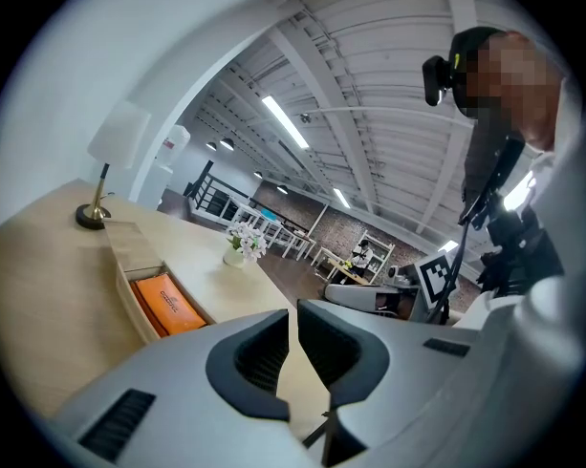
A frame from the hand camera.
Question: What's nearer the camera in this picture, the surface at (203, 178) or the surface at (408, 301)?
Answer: the surface at (408, 301)

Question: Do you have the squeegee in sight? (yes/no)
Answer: no

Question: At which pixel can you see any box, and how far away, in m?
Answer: (167, 305), 0.19m

